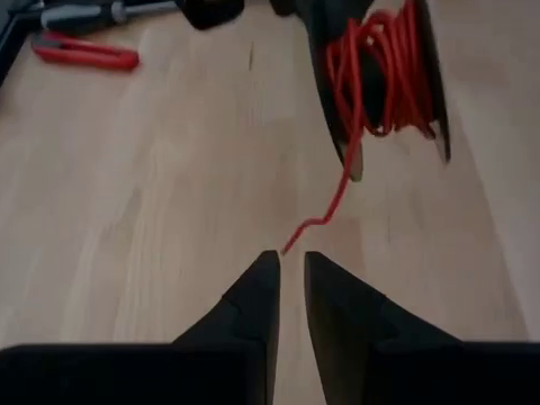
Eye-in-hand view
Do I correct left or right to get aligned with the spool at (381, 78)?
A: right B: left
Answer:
A
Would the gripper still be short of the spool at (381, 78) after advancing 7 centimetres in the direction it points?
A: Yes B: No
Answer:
B
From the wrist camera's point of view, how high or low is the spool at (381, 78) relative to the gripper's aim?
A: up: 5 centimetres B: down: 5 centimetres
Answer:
A
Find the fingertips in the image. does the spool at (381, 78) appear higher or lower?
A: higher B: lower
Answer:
A
